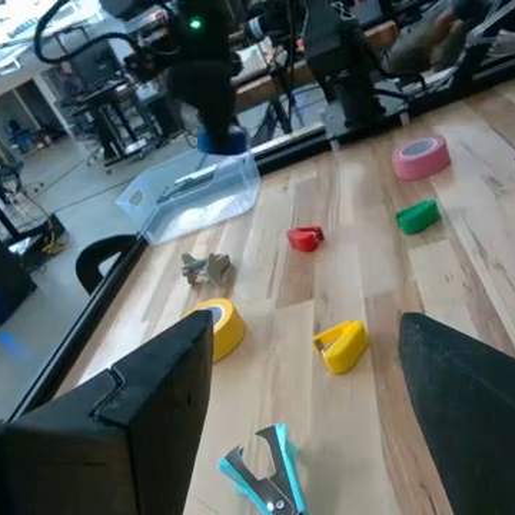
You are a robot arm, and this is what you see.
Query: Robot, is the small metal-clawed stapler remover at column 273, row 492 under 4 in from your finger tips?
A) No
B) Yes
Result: A) No
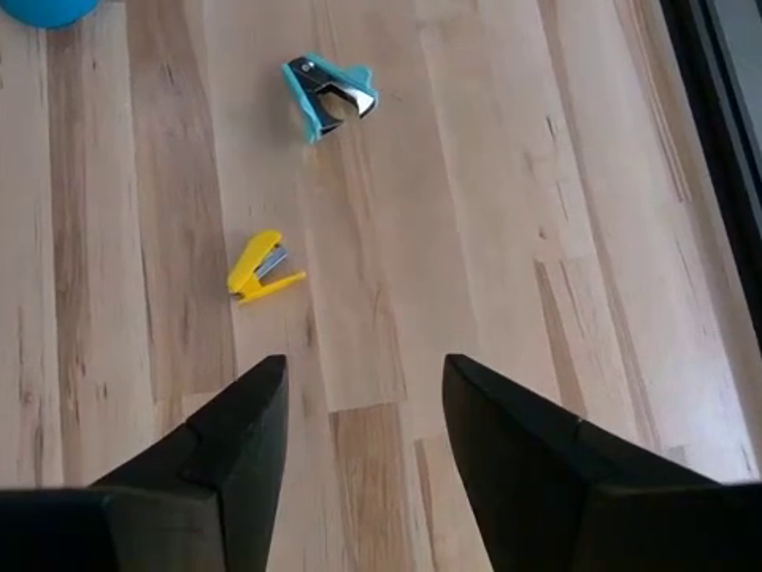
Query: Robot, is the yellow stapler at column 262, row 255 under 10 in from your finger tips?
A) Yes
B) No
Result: A) Yes
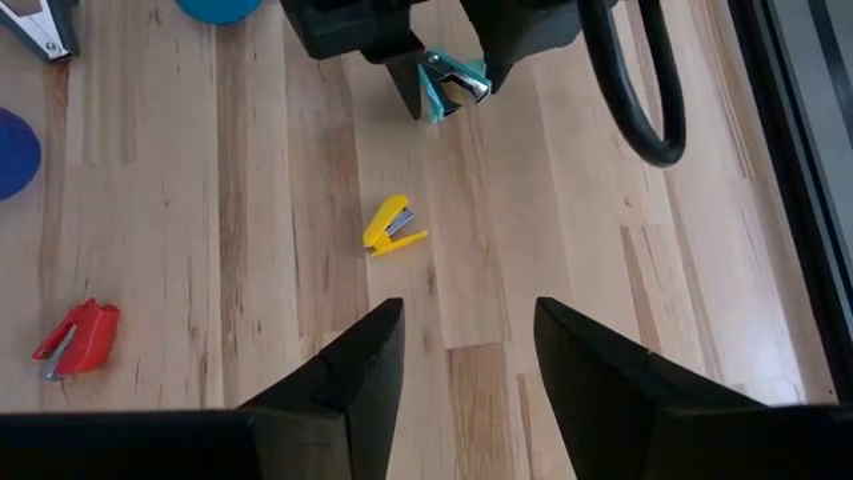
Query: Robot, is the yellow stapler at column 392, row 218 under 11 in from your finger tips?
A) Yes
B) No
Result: A) Yes
